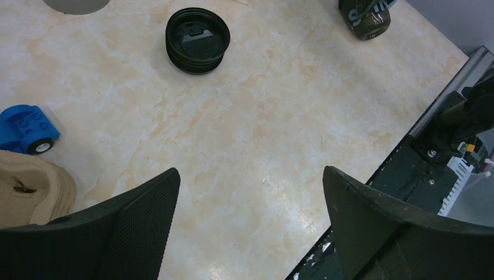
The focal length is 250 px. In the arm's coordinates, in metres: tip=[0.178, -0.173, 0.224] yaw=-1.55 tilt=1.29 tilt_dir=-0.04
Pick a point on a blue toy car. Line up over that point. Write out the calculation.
Blue toy car: at (30, 134)
Where the gripper would land: (218, 216)
Gap right in the image ~ -0.233 m
Gap up in the image ~ 0.083 m
Image right, in the arm's axes = (cos(yaw), sin(yaw)) = (cos(-1.55), sin(-1.55)) = (0.021, -1.000)
Image up, in the arm's axes = (-sin(yaw), cos(yaw)) = (1.000, 0.021)
Move = gap right * image right + gap up * image up = -0.233 * (0.021, -1.000) + 0.083 * (1.000, 0.021) = (0.078, 0.235) m
Target = tip + move = (0.178, -0.173) + (0.078, 0.235) = (0.256, 0.062) m
Length of the move = sqrt(0.078**2 + 0.235**2) = 0.248 m
Lined up before moving (within 0.02 m)? 0.248 >= 0.02, so no
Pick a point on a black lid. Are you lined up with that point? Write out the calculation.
Black lid: at (198, 32)
Where the gripper would land: (218, 216)
Gap right in the image ~ -0.051 m
Gap up in the image ~ 0.258 m
Image right, in the arm's axes = (cos(yaw), sin(yaw)) = (cos(-1.55), sin(-1.55)) = (0.021, -1.000)
Image up, in the arm's axes = (-sin(yaw), cos(yaw)) = (1.000, 0.021)
Move = gap right * image right + gap up * image up = -0.051 * (0.021, -1.000) + 0.258 * (1.000, 0.021) = (0.257, 0.056) m
Target = tip + move = (0.178, -0.173) + (0.257, 0.056) = (0.435, -0.117) m
Length of the move = sqrt(0.257**2 + 0.056**2) = 0.263 m
Lined up (within 0.02 m)? 0.263 >= 0.02, so no
